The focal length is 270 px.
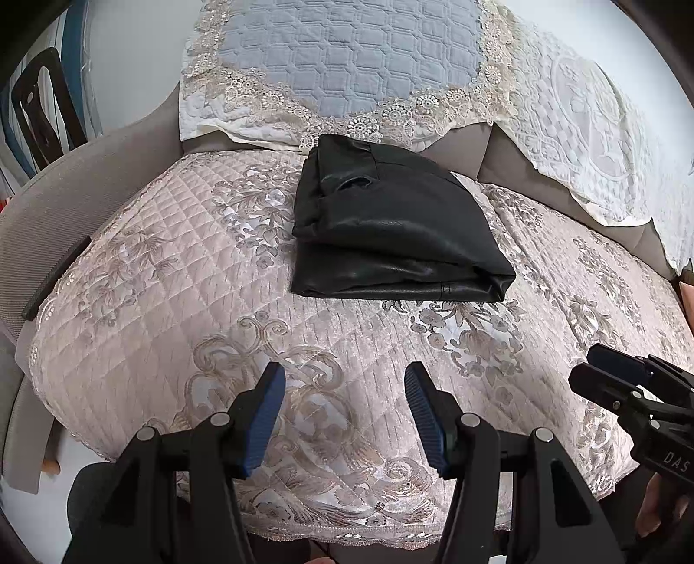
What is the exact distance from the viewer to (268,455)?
0.14 metres

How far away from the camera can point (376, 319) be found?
22.0cm

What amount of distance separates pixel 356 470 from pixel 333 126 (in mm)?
525

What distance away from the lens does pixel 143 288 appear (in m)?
0.21

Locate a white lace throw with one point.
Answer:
(607,130)

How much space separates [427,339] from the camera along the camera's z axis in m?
0.21

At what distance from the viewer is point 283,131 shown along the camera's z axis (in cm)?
44.5

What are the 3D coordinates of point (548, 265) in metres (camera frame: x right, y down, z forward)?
(0.340, -0.050, 0.345)

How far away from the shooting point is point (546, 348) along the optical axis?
0.22 meters

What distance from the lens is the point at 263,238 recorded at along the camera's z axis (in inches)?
10.88

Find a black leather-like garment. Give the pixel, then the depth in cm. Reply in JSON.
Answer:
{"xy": [391, 230], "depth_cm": 19.4}

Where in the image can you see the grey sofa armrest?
(52, 208)

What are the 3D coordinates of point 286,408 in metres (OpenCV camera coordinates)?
(-0.037, 0.074, 0.163)

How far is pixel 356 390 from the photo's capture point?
176 mm

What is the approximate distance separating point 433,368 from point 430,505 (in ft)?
0.34

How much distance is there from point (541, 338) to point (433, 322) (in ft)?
0.46

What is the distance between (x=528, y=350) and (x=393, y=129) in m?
0.45

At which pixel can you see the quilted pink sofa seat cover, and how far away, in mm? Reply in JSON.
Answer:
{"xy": [174, 313], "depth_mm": 196}

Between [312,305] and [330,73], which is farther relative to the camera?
[330,73]

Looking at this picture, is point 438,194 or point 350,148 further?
point 350,148
